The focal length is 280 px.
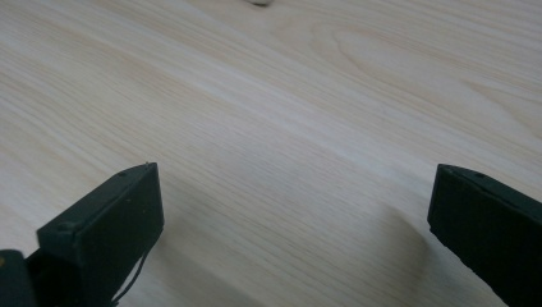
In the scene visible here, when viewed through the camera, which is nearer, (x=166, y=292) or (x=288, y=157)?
(x=166, y=292)

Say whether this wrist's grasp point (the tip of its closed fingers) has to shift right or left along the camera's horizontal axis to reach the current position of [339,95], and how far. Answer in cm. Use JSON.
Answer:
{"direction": "right", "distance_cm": 2.3}

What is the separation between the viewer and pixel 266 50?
0.143 m

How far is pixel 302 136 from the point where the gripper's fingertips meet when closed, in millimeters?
16

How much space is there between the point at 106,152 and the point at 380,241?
0.113m

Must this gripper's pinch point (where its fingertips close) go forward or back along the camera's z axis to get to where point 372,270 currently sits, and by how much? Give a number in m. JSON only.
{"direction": "back", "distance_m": 0.018}

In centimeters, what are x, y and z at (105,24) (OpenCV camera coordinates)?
(-9.0, -7.0, 15.1)

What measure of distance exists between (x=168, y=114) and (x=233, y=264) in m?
0.070

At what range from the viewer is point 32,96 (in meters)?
0.127

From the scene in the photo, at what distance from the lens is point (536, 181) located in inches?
4.37

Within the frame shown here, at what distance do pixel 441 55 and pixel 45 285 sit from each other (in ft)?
0.582

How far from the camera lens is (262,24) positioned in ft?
0.501

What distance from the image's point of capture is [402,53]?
0.473ft

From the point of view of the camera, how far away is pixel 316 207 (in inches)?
4.11

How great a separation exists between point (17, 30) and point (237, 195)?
15.4 cm

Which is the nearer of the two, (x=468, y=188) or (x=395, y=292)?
(x=468, y=188)

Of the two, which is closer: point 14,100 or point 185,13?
point 14,100

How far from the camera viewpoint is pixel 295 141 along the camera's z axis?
11.8 cm

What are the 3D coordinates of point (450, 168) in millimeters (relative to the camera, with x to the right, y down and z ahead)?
(51, 4, 79)

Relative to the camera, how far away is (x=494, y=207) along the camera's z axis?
0.213 ft

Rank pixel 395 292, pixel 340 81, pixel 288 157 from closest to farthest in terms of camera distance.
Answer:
pixel 395 292 < pixel 288 157 < pixel 340 81

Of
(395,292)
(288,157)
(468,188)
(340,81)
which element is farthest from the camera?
(340,81)

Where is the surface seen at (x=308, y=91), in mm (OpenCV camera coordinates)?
(18, -29, 131)

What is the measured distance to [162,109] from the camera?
0.125 m

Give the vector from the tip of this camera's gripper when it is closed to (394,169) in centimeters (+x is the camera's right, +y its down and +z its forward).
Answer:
(4.1, 0.0, 0.0)

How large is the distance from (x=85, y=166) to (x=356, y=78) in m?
0.126

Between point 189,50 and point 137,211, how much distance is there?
10.0 cm
